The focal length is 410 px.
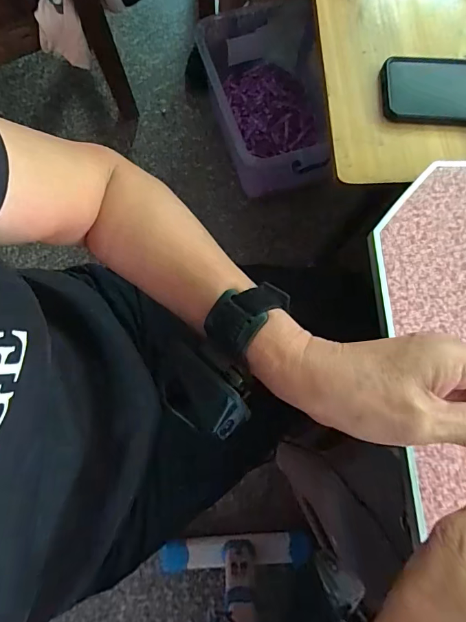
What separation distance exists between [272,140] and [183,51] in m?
0.465

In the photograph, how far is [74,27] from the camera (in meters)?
0.774

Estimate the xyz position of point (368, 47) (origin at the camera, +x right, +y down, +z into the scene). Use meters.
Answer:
(0.152, -0.298, 0.402)

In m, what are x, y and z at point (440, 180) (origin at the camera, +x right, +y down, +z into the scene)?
(0.193, -0.127, 0.362)

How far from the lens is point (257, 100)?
1016 millimetres

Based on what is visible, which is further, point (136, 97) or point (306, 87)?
point (136, 97)

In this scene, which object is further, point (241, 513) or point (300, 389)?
point (241, 513)

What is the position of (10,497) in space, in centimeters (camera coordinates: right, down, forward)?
(-12.0, 9.4, 24.2)

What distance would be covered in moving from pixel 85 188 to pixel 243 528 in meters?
0.928

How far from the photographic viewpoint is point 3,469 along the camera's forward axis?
23.4 cm

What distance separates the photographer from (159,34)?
1.163 m

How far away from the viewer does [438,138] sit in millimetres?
395

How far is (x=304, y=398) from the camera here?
10.04 inches

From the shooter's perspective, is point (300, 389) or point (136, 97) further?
point (136, 97)

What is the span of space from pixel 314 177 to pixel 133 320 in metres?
0.741

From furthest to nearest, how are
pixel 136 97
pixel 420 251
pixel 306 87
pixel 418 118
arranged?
pixel 136 97, pixel 306 87, pixel 418 118, pixel 420 251

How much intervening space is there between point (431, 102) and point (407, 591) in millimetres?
404

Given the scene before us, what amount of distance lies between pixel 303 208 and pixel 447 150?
0.696 metres

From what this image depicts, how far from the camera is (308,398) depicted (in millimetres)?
252

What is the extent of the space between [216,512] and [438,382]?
0.920 metres

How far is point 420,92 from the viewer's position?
39.0 cm

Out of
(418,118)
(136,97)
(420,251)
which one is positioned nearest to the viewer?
(420,251)

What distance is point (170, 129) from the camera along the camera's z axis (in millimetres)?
1144
